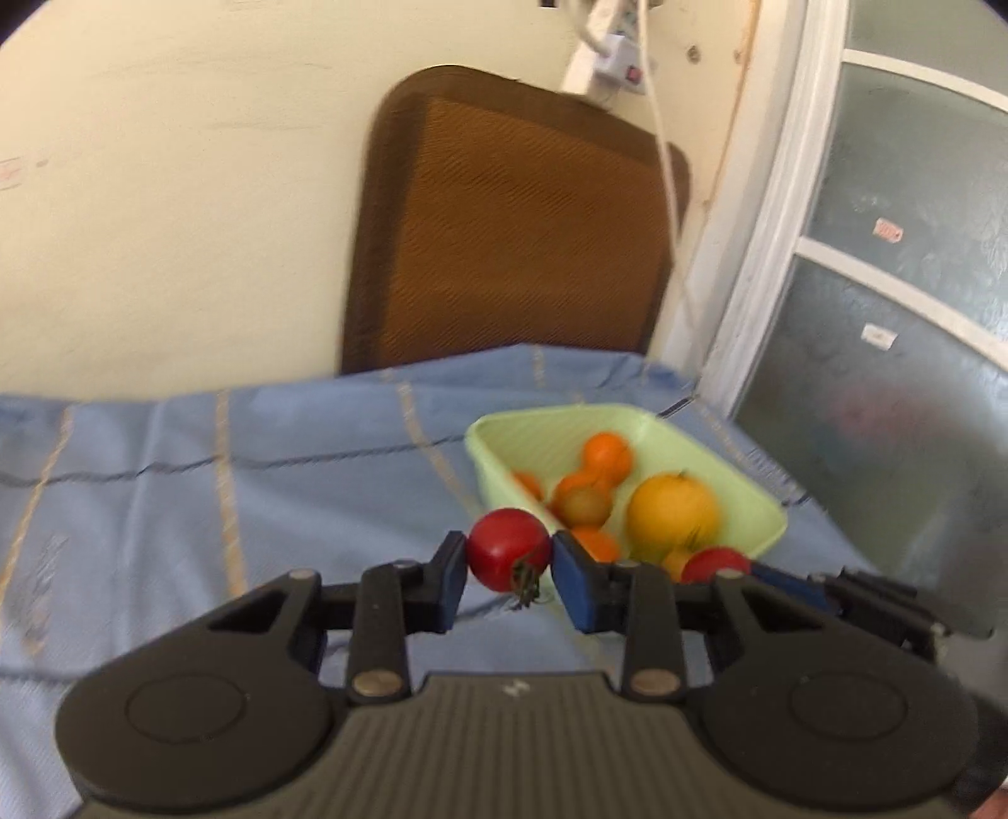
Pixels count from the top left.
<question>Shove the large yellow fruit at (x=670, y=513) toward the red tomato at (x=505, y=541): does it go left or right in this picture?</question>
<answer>Left</answer>
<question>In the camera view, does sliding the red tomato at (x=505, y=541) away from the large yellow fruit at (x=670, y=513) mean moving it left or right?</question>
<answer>Left</answer>
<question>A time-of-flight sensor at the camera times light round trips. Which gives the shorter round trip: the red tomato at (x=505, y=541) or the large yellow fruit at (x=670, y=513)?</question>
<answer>The red tomato</answer>
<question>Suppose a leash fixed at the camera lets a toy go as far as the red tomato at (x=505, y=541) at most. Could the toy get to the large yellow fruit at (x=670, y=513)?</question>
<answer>No</answer>
